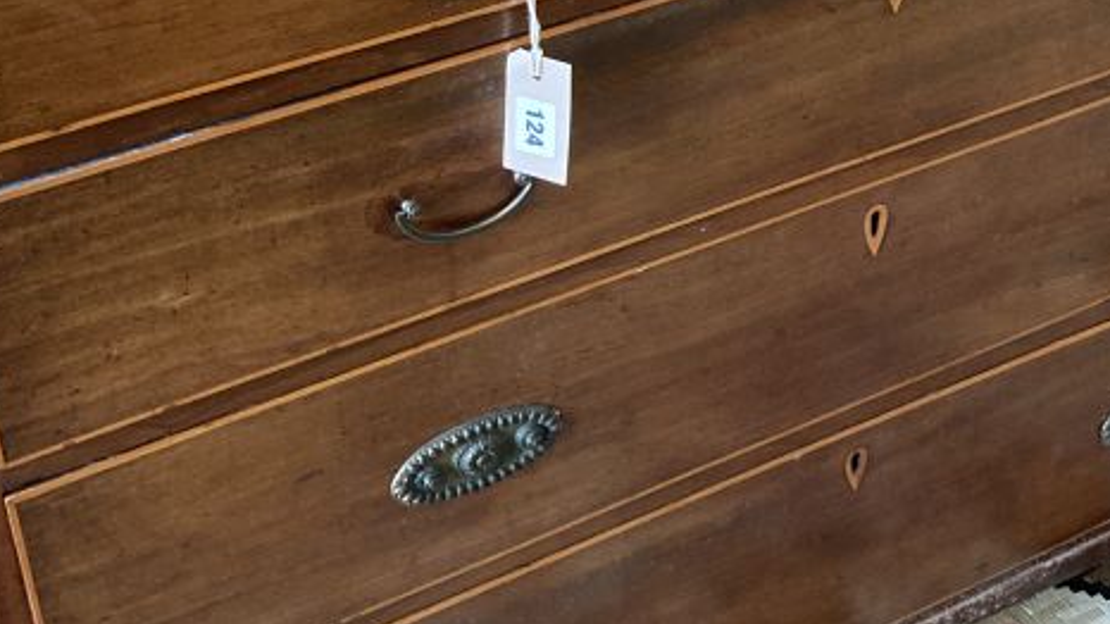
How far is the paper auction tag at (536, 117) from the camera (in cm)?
99.5
